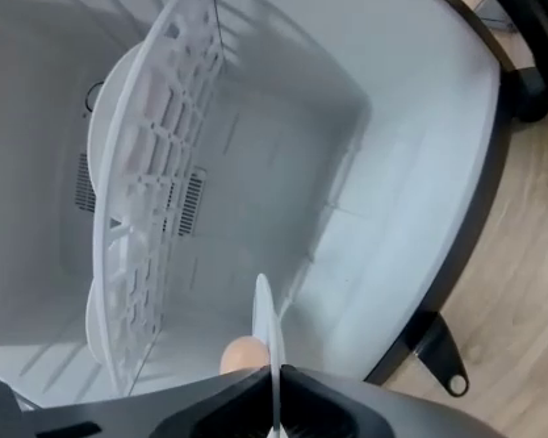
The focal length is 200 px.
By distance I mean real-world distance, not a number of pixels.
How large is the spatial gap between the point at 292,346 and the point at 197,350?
147mm

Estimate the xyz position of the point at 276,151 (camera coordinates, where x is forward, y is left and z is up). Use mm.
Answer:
(261, -3, 87)

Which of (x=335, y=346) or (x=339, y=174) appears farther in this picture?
(x=339, y=174)

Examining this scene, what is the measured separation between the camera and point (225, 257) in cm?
27.7

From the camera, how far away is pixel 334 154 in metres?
0.244

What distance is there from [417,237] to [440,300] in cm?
4.8

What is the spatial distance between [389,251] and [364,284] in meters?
0.028

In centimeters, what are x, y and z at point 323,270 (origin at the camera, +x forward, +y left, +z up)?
(17.8, -4.7, -4.7)

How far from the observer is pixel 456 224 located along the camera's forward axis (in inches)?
3.18

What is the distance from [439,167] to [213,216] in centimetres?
24.7

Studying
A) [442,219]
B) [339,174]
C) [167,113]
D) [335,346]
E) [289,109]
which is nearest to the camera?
[442,219]

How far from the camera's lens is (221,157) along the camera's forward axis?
0.839ft

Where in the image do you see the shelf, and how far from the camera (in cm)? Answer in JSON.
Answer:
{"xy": [157, 167], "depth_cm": 16.0}

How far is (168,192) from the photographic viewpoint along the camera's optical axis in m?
0.204

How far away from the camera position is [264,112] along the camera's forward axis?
25.0 centimetres

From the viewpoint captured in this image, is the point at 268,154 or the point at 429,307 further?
the point at 268,154

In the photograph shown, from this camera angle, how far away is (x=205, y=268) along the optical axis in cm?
27.6

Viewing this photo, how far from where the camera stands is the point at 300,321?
0.180 meters
